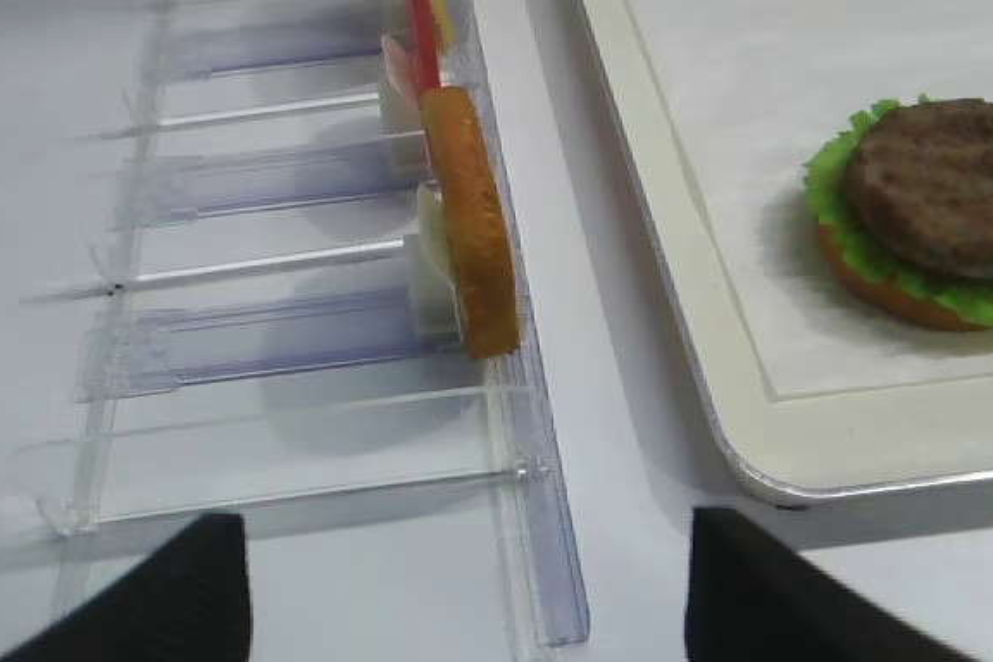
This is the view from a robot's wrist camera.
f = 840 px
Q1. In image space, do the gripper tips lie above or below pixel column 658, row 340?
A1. below

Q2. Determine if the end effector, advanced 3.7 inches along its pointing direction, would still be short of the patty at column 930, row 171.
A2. yes

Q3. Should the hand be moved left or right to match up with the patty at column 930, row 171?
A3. right

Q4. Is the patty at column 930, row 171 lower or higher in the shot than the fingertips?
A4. higher

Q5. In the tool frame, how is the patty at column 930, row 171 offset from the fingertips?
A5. 7.0 inches right, then 0.9 inches up, then 8.8 inches forward

